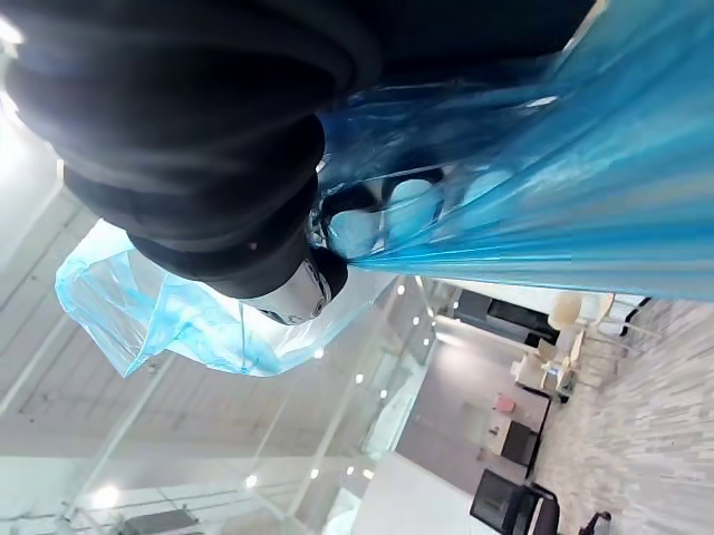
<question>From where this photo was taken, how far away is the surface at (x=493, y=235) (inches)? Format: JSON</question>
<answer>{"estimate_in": 4.7}</answer>
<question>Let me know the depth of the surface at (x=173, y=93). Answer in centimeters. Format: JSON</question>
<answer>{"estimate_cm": 4.9}</answer>
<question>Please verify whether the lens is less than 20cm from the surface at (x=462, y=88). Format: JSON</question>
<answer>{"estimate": true}</answer>
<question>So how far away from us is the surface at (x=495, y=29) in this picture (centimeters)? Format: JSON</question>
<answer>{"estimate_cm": 7.2}</answer>
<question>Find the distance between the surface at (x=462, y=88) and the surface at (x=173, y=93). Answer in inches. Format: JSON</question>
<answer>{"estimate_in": 2.7}</answer>
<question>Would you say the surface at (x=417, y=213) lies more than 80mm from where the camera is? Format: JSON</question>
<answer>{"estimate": true}</answer>
